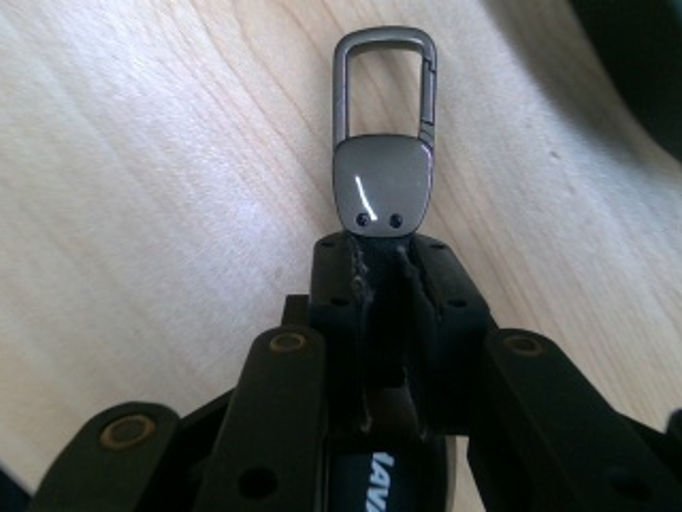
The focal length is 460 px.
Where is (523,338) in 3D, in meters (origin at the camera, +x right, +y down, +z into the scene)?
(0.029, 0.013, 0.074)

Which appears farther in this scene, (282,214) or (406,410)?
(282,214)

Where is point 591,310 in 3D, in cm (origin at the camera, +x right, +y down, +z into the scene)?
(6.6, 1.4, 12.1)

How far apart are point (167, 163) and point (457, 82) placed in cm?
7.1

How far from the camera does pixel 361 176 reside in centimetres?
8.4

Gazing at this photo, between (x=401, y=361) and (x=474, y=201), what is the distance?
4.5 centimetres

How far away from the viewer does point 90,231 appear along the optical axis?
11.7cm

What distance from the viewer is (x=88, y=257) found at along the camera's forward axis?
0.119m

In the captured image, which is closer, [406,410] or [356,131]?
[406,410]

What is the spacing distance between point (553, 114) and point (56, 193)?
0.121 m

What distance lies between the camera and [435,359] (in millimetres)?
76

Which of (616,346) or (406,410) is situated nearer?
(406,410)

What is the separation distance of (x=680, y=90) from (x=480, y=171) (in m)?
0.041

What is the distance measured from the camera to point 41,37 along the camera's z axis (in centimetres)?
10.4

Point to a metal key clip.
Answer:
[384,129]

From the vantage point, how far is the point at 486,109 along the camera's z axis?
10.7 cm

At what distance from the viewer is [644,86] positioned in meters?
0.094

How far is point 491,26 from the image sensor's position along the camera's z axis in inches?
4.02
